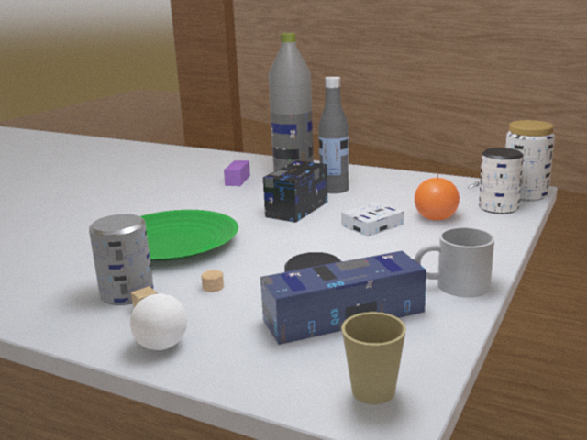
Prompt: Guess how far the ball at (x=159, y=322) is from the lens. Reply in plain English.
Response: It's about 75.3 cm away.

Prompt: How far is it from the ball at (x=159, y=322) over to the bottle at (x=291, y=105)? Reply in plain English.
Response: Just about 68.2 cm.

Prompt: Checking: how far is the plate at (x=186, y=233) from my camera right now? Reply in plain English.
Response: Estimated at 113.5 cm.

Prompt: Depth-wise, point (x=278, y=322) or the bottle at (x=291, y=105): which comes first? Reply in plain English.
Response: I'd say point (x=278, y=322).

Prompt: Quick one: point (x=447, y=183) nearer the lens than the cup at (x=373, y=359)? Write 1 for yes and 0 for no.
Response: 0

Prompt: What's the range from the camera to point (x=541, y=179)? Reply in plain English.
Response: It's roughly 121.2 cm from the lens.

